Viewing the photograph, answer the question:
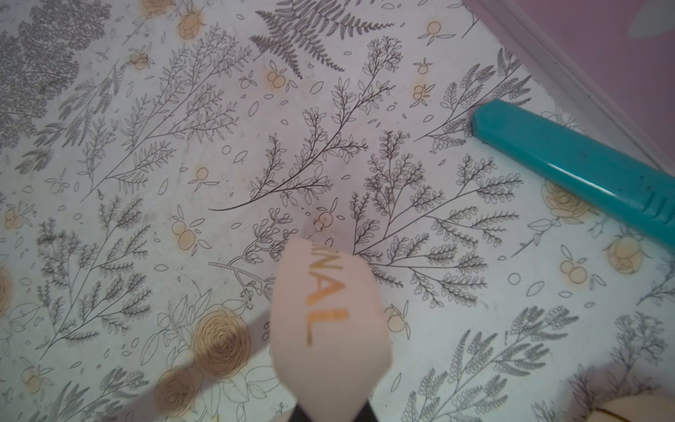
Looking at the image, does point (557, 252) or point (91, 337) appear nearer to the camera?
point (557, 252)

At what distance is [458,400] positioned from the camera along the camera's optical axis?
0.129m

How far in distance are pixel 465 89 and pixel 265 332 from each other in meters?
0.187

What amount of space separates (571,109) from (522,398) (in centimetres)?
15.6

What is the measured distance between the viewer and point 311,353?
0.243ft

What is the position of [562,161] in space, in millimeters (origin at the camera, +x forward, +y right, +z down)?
(126, 122, -22)

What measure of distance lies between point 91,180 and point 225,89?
0.117m

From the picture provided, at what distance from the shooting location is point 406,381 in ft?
0.436

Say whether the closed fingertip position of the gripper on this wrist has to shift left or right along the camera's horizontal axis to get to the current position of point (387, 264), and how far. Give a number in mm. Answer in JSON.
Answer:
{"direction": "right", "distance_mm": 33}

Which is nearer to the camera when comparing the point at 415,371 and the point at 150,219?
the point at 415,371

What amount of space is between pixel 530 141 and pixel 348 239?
113 mm

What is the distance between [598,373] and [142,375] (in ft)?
0.860

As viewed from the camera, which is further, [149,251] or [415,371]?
[149,251]

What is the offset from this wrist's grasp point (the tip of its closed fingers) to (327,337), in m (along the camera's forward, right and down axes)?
(-0.017, -0.001, -0.010)

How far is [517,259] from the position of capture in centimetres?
13.3

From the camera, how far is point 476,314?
0.434 ft

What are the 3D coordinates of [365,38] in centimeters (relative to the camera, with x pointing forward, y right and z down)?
(15.9, 2.2, -10.4)

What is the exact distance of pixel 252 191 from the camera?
156 mm

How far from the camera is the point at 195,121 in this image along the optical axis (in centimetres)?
16.7

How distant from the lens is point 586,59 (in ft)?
0.502

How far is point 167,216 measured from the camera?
0.162 meters

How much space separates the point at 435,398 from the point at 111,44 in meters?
0.319

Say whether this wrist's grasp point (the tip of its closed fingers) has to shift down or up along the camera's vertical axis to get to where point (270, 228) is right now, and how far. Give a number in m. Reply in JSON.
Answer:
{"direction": "up", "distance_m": 0.036}

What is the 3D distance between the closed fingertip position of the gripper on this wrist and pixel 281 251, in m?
0.068

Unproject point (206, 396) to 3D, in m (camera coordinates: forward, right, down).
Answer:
(0.146, -0.078, 0.110)
